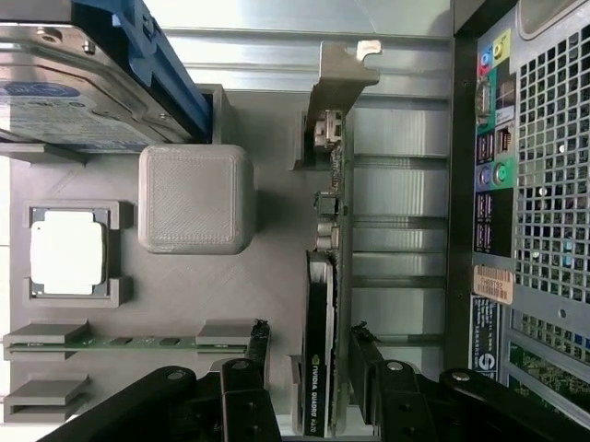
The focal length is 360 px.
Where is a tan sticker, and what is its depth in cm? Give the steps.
Location: (492, 283)
Edge pixels: (490, 299), (496, 269)
Span in pixels = sqrt((496 - 490)^2 + (299 - 269)^2) = 31 px
Physical span ≈ 1.8 cm
Depth = focal length * physical span / span in pixels = 360 * 1.8 / 31 = 20.9 cm
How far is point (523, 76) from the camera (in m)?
0.182
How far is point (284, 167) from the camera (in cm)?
23.3
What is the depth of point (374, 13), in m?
0.239
